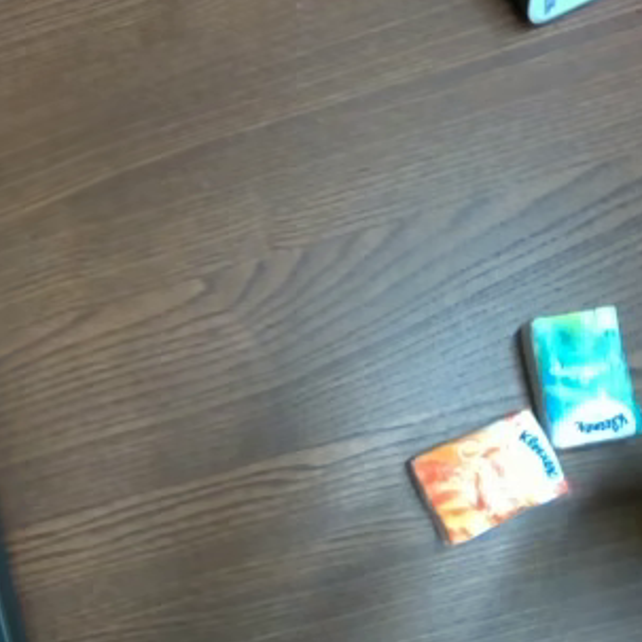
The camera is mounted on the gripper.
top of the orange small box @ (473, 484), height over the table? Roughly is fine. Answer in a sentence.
The top of the orange small box @ (473, 484) is 0.03 meters above the table.
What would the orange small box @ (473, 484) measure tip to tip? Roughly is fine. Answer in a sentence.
The longest measurement of the orange small box @ (473, 484) is around 0.07 meters.
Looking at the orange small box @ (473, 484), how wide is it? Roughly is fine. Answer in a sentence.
The orange small box @ (473, 484) is roughly 0.05 meters across.
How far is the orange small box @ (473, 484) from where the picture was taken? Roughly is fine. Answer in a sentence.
The orange small box @ (473, 484) is at a depth of 0.38 meters.
